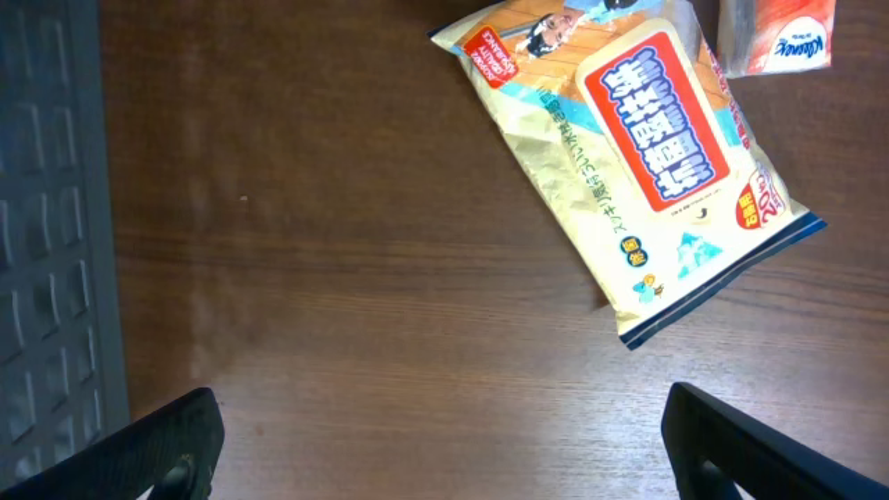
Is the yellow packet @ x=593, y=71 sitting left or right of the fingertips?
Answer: right
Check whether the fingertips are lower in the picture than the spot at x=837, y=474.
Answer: no
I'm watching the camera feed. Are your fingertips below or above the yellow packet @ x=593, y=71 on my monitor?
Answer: below
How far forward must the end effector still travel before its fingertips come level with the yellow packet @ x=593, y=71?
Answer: approximately 17.8 centimetres
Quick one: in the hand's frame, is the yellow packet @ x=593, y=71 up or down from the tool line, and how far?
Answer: up 5.4 centimetres
